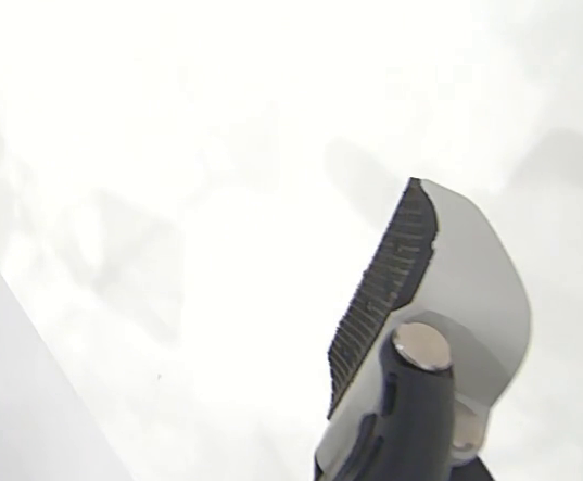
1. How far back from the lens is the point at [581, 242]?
0.187 metres
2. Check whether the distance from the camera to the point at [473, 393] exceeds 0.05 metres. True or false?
True
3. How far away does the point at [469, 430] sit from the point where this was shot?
0.082 metres
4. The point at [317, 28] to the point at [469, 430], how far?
0.187 metres
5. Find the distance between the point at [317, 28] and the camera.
0.227 metres
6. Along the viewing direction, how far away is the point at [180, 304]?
0.339 metres
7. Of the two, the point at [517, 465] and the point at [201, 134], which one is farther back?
The point at [201, 134]
